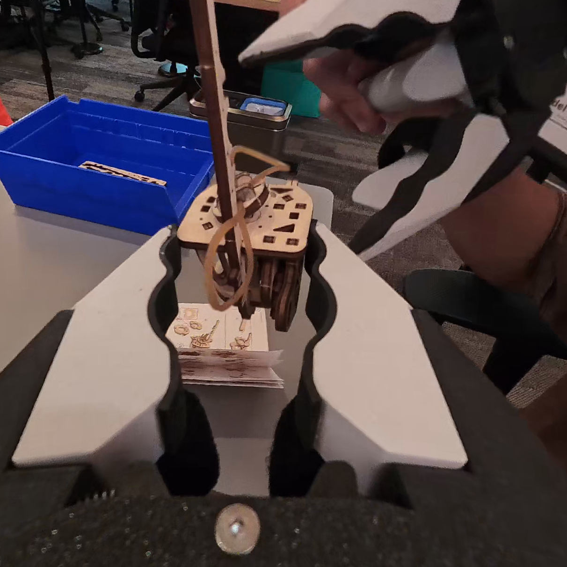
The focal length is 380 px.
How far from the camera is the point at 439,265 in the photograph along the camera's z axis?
168.1 centimetres

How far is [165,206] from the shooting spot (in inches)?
19.37

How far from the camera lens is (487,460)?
6.7 cm

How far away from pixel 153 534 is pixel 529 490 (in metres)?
0.056

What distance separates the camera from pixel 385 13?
0.143m

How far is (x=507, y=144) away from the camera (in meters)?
0.188

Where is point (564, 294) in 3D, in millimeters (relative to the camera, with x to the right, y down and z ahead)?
(259, 8, 387)

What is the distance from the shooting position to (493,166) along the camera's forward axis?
18.7 cm

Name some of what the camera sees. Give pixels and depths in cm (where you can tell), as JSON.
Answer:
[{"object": "open instruction booklet", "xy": [227, 348]}, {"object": "blue bin", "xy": [96, 158]}, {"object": "long dark stick", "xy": [207, 71], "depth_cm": 8.0}, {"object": "plywood sheet", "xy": [125, 173]}, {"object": "wooden model", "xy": [246, 227], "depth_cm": 11.7}]

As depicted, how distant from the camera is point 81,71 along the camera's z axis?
252.6cm

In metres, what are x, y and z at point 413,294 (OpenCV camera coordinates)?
(0.152, 0.011, 0.479)

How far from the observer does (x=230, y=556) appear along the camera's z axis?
4.8 cm
